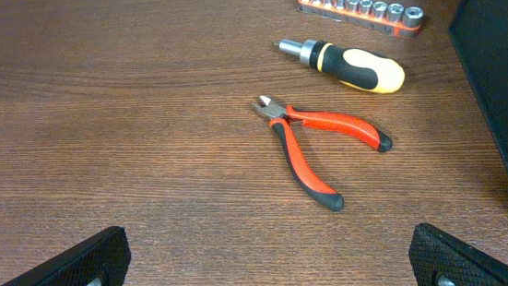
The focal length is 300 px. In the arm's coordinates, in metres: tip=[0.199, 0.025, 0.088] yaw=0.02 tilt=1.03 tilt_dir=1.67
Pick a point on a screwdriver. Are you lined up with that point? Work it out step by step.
Screwdriver: at (368, 71)
Spot straight below the gripper: (289, 281)
Error right in the picture ≈ 0.064 m
Error up in the picture ≈ 0.140 m
Picture right, in the arm's axes = (cos(yaw), sin(yaw)) = (cos(0.02), sin(0.02)) = (1.000, 0.020)
Picture up, in the arm's axes = (-sin(yaw), cos(yaw)) = (-0.020, 1.000)
Move = error right × picture right + error up × picture up = 0.064 × (1.000, 0.020) + 0.140 × (-0.020, 1.000) = (0.061, 0.141) m
Target = tip + move = (0.199, 0.025) + (0.061, 0.141) = (0.260, 0.166) m
Length of the move = √(0.061² + 0.141²) = 0.154 m
Lined up (within 0.02 m)? 0.154 ≥ 0.02, so no
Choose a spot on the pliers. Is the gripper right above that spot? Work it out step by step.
Pliers: at (343, 124)
Spot straight below the gripper: (289, 281)
Error right in the picture ≈ 0.043 m
Error up in the picture ≈ 0.104 m
Picture right, in the arm's axes = (cos(yaw), sin(yaw)) = (cos(0.02), sin(0.02)) = (1.000, 0.020)
Picture up, in the arm's axes = (-sin(yaw), cos(yaw)) = (-0.020, 1.000)
Move = error right × picture right + error up × picture up = 0.043 × (1.000, 0.020) + 0.104 × (-0.020, 1.000) = (0.041, 0.105) m
Target = tip + move = (0.199, 0.025) + (0.041, 0.105) = (0.240, 0.130) m
Length of the move = √(0.041² + 0.105²) = 0.113 m
Lined up (within 0.02 m)? 0.113 ≥ 0.02, so no
